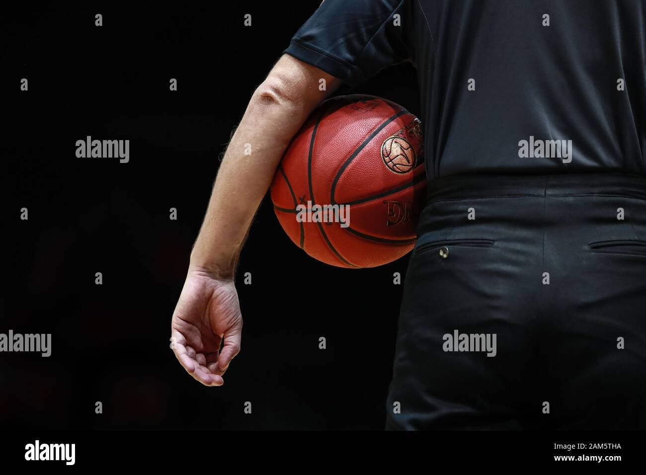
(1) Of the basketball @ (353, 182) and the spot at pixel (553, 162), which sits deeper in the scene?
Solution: The basketball @ (353, 182).
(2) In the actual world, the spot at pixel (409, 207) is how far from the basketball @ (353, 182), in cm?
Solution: 8.7 cm.
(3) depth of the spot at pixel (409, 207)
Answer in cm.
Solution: 160.2 cm.
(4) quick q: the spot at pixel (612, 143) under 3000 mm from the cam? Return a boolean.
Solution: True
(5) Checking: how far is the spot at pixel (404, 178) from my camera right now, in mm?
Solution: 1600 mm.
